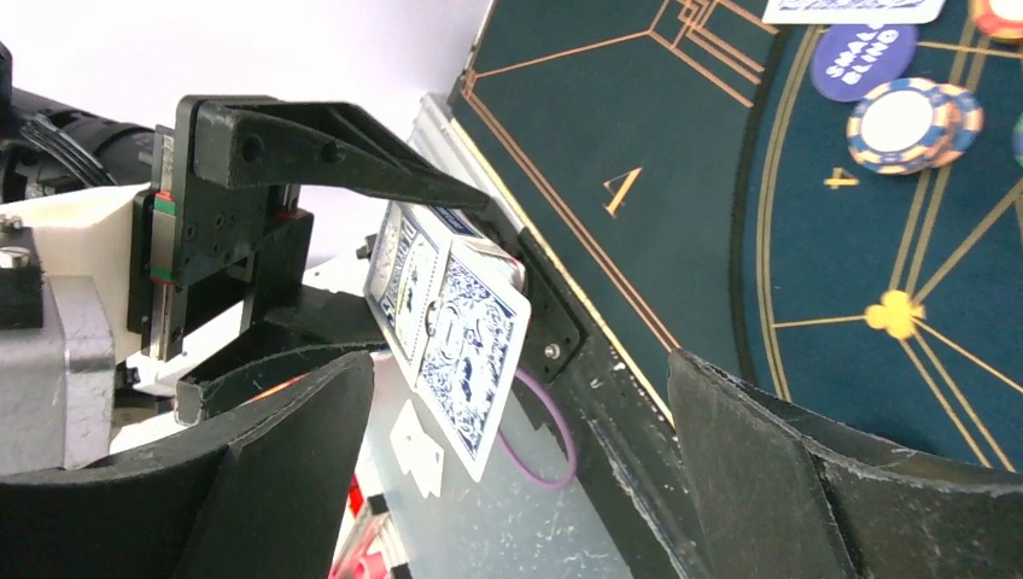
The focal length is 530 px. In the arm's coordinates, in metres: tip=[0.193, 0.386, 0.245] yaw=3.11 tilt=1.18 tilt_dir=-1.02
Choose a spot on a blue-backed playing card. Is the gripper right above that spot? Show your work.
Blue-backed playing card: at (478, 319)
Where the gripper would land: (843, 362)
Error right in the image ~ -0.032 m
Error up in the image ~ 0.021 m
Image right, in the arm's axes = (cos(yaw), sin(yaw)) = (cos(3.11), sin(3.11)) = (-1.000, 0.032)
Image up, in the arm's axes = (-sin(yaw), cos(yaw)) = (-0.032, -1.000)
Move = error right * image right + error up * image up = -0.032 * (-1.000, 0.032) + 0.021 * (-0.032, -1.000) = (0.031, -0.022) m
Target = tip + move = (0.193, 0.386) + (0.031, -0.022) = (0.224, 0.364) m
Length of the move = sqrt(0.031**2 + (-0.022)**2) = 0.038 m
Lined up (within 0.02 m)? 0.038 >= 0.02, so no
